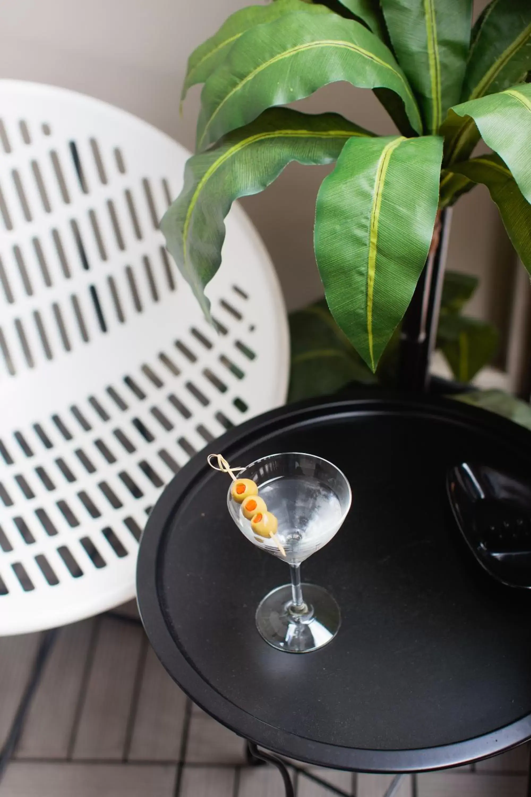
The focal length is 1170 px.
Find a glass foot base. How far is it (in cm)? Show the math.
Pixel: (300, 623)
Endpoints: (256, 622), (340, 618)
Size in pixels = √((340 - 256)² + (622 - 618)²) = 84 px
Actual size ≈ 6.6 cm
Distance from the camera = focal length · actual size / size in pixels = 1170 · 6.6 / 84 = 91.9 cm
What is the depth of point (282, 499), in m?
0.920
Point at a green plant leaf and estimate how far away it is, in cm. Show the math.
Pixel: (376, 233)
Endpoints: (357, 351), (392, 137)
Size in pixels = √((392 - 357)² + (351 - 137)²) = 217 px
Actual size ≈ 16.2 cm
Distance from the camera = focal length · actual size / size in pixels = 1170 · 16.2 / 217 = 87.3 cm
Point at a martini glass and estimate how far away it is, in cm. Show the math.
Pixel: (300, 537)
Endpoints: (295, 454), (298, 652)
Size in pixels = √((298 - 295)² + (652 - 454)²) = 198 px
Actual size ≈ 15.5 cm
Distance from the camera = focal length · actual size / size in pixels = 1170 · 15.5 / 198 = 91.6 cm
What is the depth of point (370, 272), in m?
0.872
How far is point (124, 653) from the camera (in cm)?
135.3
